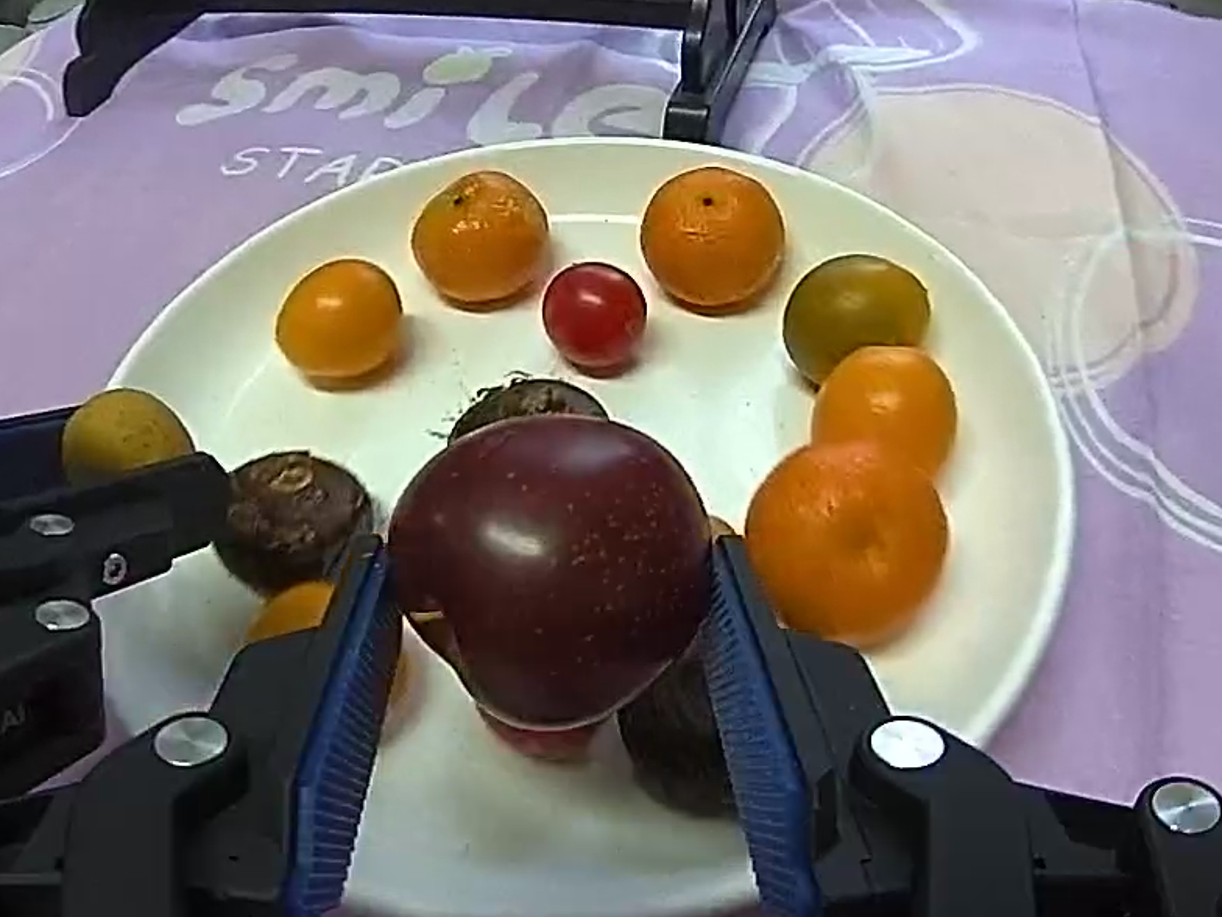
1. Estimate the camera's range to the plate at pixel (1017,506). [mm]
209 mm
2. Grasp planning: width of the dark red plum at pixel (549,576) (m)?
0.035 m
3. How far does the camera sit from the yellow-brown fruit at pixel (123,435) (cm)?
16.8 cm
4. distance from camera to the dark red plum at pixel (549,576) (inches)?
4.0 in
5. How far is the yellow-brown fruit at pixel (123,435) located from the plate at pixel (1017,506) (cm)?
19.8 cm
